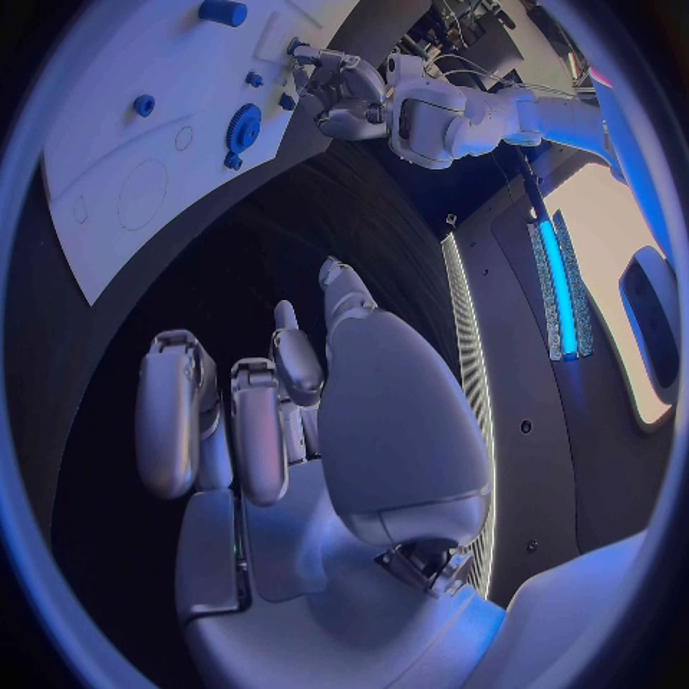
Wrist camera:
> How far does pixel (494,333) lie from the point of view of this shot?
The depth is 128.2 cm.
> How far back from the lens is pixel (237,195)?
Depth: 32.6 cm.
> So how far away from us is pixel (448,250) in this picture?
It's about 221.7 cm away.
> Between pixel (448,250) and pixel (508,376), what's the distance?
Just about 166.9 cm.
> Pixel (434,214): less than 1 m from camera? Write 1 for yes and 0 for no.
0
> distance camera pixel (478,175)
It's 170.3 cm away.
